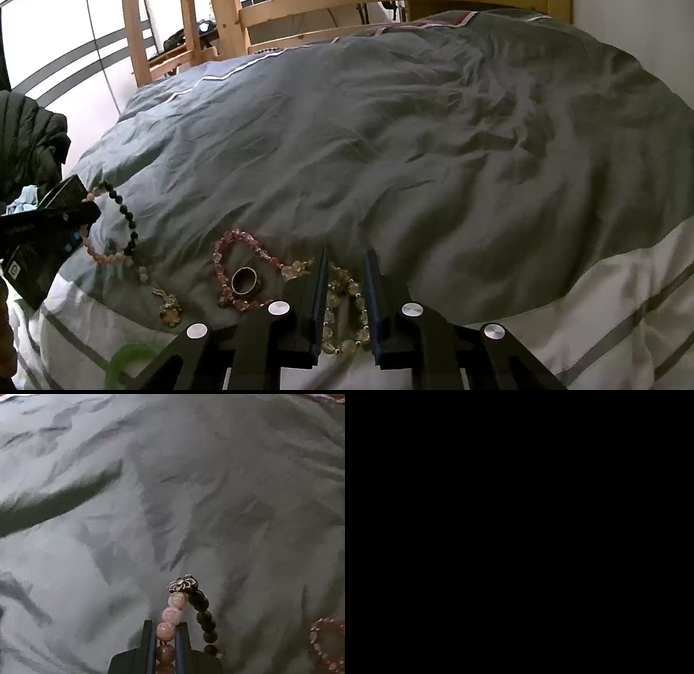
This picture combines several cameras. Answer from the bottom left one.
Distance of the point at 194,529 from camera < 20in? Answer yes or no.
Yes

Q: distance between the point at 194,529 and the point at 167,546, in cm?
Approximately 3.0cm.

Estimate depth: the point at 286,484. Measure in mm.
Somewhere near 300mm.

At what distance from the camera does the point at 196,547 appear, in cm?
Looks like 22.1cm.

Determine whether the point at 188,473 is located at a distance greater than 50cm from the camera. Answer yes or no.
No

